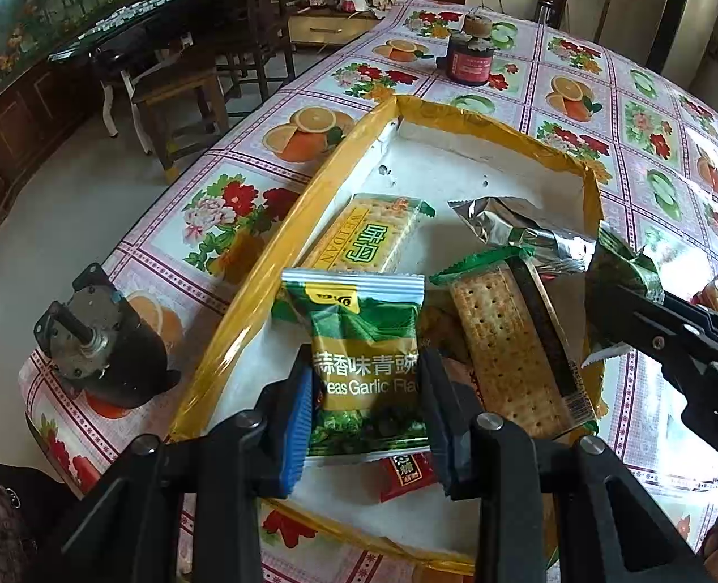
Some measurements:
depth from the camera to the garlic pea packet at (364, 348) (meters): 0.11
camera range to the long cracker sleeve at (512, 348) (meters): 0.15
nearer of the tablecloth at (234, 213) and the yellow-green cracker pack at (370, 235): yellow-green cracker pack
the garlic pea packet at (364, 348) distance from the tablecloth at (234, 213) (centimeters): 18
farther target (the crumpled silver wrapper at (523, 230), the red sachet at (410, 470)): crumpled silver wrapper
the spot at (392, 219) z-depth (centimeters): 21
